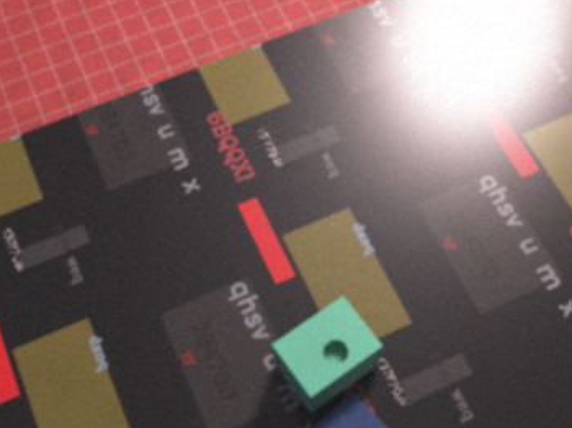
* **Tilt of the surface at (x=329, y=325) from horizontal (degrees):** 0
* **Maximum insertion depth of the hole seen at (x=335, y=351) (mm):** 9
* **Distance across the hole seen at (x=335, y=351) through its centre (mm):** 19
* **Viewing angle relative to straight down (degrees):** 27
